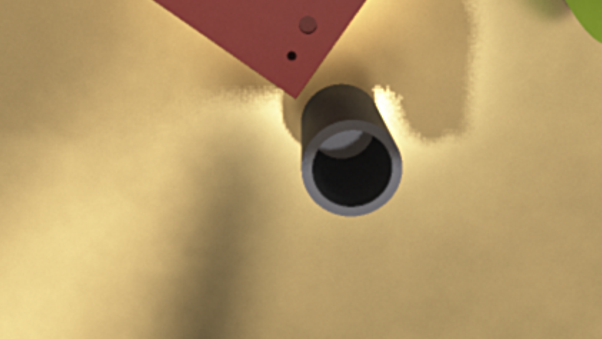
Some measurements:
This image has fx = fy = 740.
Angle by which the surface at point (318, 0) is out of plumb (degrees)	90 degrees
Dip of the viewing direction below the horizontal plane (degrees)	71 degrees
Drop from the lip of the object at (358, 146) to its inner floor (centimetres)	6.4 centimetres
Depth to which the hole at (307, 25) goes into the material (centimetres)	0.5 centimetres
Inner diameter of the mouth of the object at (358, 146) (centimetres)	3.2 centimetres
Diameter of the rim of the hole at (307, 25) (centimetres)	0.8 centimetres
